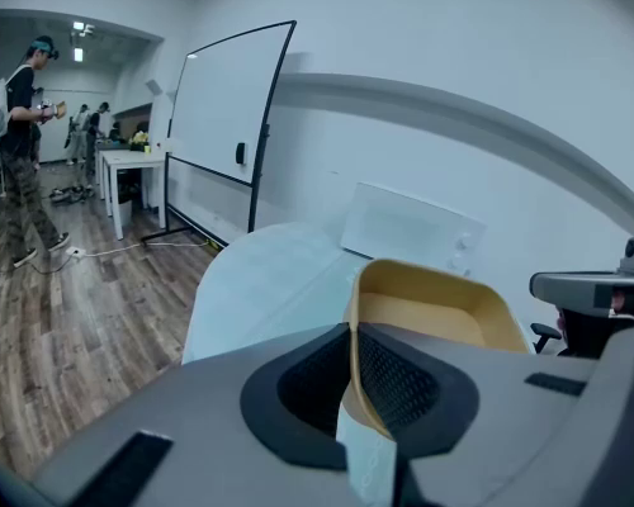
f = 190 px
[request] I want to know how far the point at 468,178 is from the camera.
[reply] It's about 68.3 cm away.
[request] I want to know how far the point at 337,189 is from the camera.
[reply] It's about 104.1 cm away.
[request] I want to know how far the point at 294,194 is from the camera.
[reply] It's about 119.5 cm away.
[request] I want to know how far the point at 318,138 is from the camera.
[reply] It's about 99.9 cm away.
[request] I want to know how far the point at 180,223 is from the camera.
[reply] It's about 196.7 cm away.
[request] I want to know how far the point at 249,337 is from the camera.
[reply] It's about 32.7 cm away.
